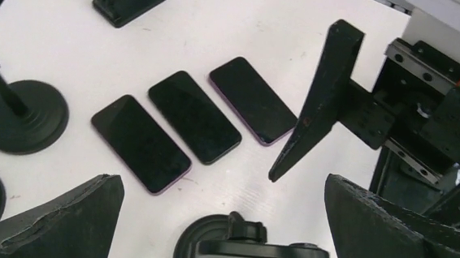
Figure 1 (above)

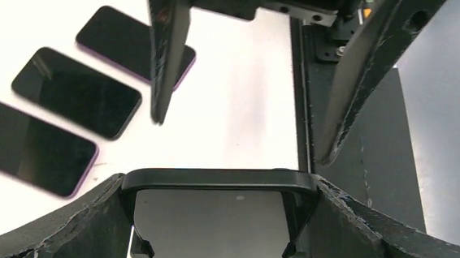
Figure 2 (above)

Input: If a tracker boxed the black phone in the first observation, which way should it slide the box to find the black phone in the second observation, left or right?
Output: Left.
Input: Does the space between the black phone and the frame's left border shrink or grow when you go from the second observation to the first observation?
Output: Grow.
